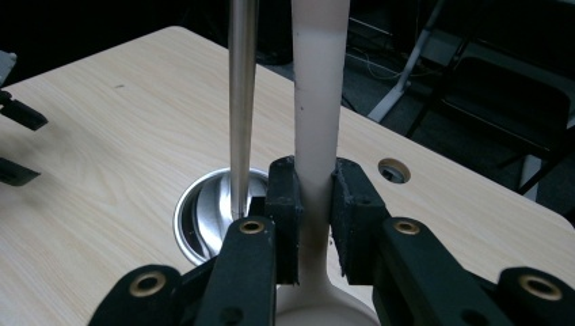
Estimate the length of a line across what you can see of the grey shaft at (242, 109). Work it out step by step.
Actual size ≈ 1.8 cm
Edges: (229, 109), (252, 110)
Size in pixels = √((252 − 229)² + (110 − 109)²) = 23 px
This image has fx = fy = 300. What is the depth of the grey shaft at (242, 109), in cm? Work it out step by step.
Distance from the camera = focal length × actual size / size in pixels = 300 × 1.8 / 23 = 23.5 cm
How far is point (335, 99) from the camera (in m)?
0.083
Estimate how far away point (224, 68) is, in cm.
56.4
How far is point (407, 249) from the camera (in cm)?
6.4
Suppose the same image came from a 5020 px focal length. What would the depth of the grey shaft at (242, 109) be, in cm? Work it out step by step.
Distance from the camera = focal length × actual size / size in pixels = 5020 × 1.8 / 23 = 392.9 cm
